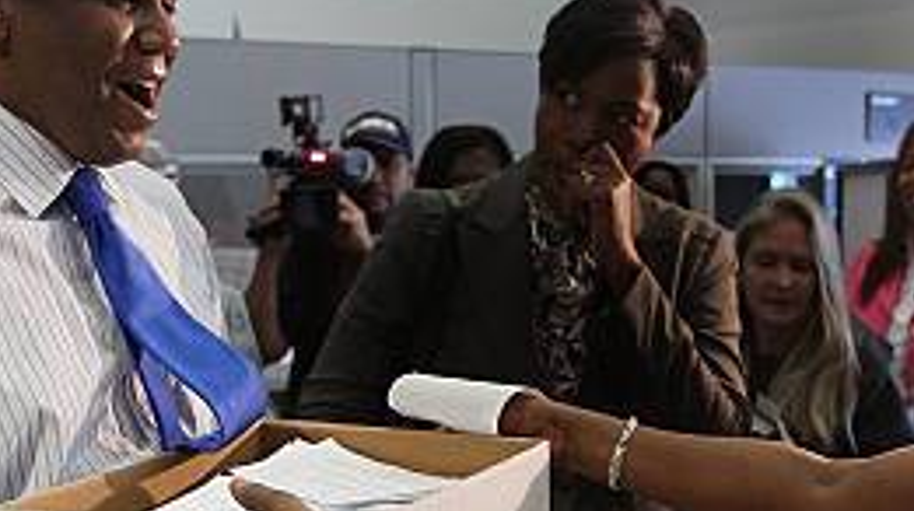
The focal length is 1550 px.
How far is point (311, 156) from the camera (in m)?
3.092
